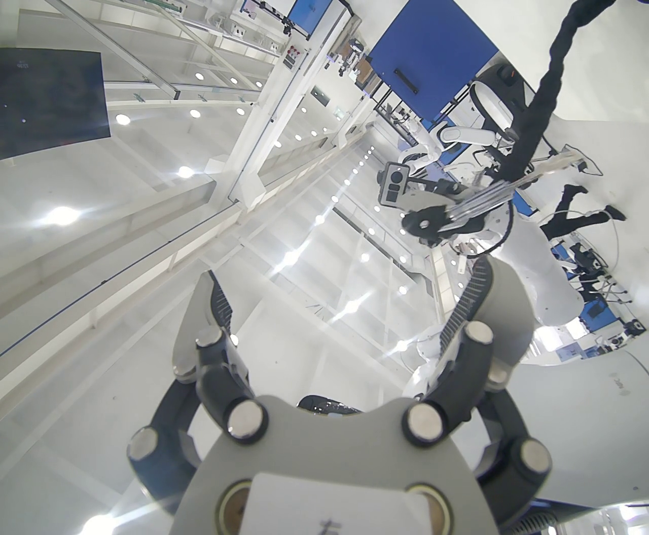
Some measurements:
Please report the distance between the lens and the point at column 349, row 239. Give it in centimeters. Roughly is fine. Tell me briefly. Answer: Depth: 667 centimetres.
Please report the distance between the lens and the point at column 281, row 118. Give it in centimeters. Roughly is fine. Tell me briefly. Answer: Depth: 485 centimetres.
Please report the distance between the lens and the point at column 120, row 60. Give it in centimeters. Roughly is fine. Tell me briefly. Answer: Depth: 402 centimetres.
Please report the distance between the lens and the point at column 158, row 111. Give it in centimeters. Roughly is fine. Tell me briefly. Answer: Depth: 466 centimetres.
